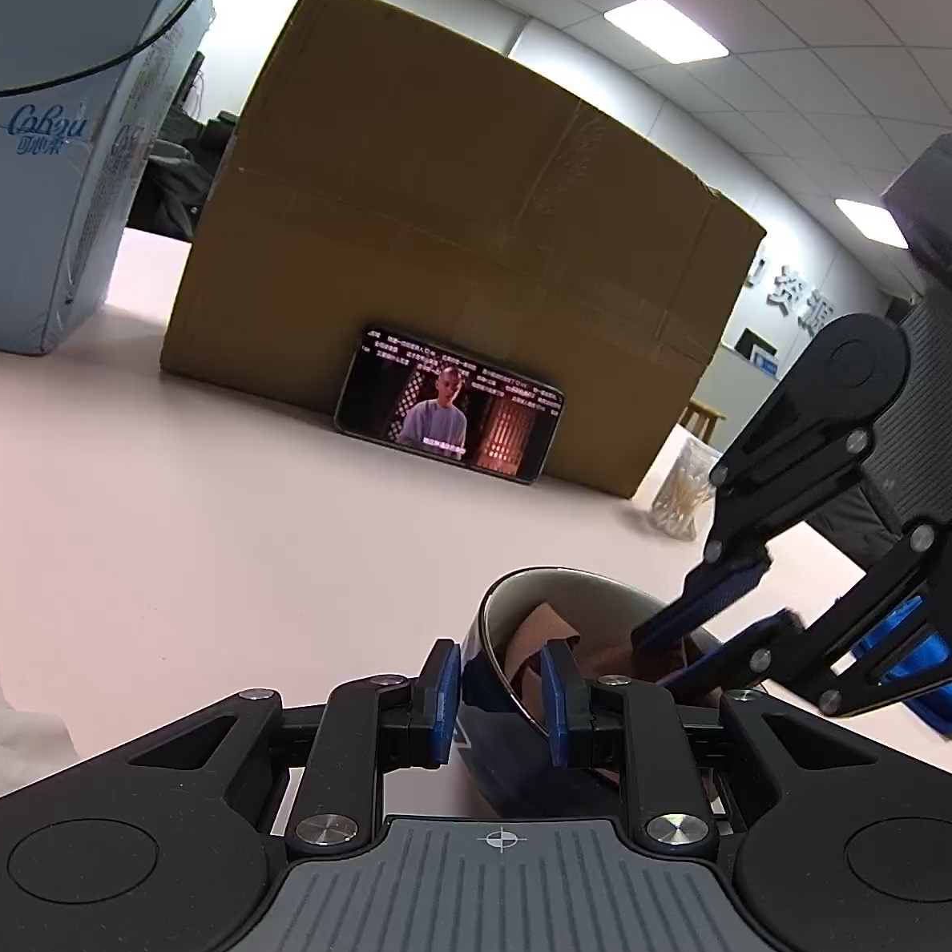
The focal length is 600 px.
Input: To push the blue cloth at column 950, row 706 aside, should the gripper travel along the left or right part of the frame?
(A) left (B) right
Output: B
Input: Measuring sideways from the blue cloth at column 950, row 706, which edge of the frame, right or left, could a ruler reach in the shortest distance?
(A) left (B) right
Output: B
